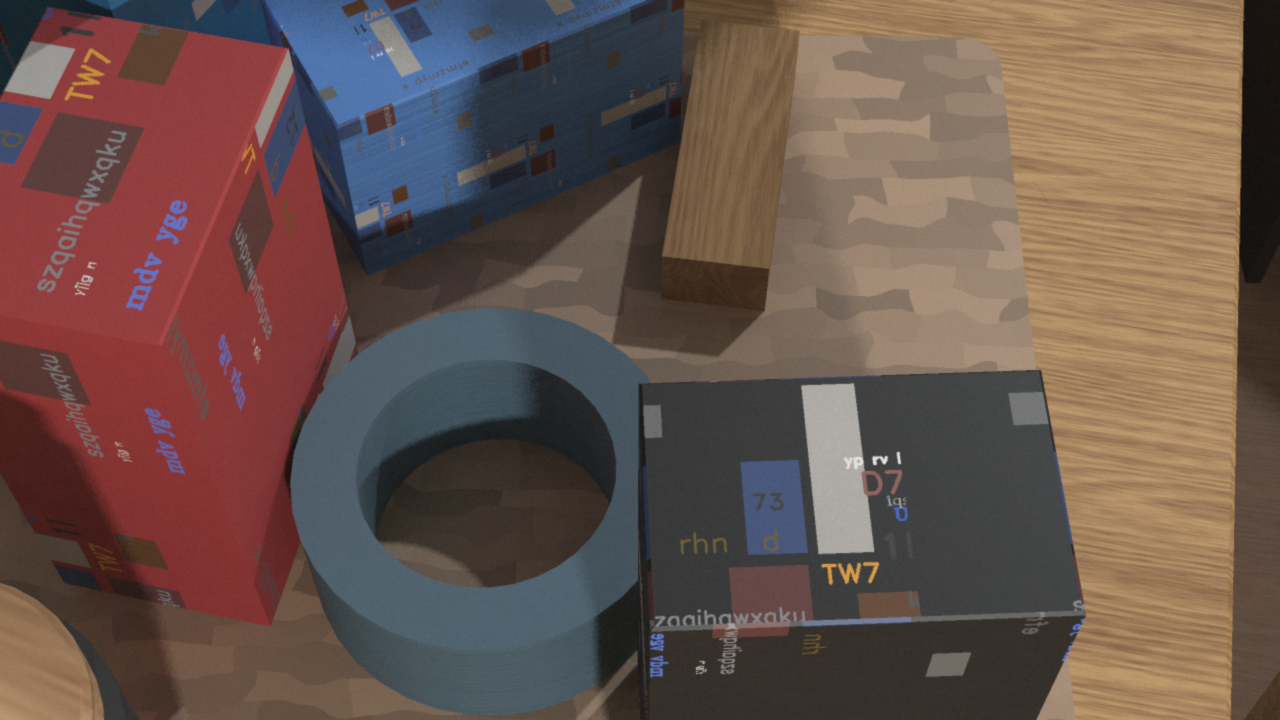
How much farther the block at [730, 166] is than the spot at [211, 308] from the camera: 169 mm.
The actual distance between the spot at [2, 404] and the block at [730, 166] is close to 260 mm.
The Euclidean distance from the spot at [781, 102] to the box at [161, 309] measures 276 mm.
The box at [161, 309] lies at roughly 447 mm from the camera.
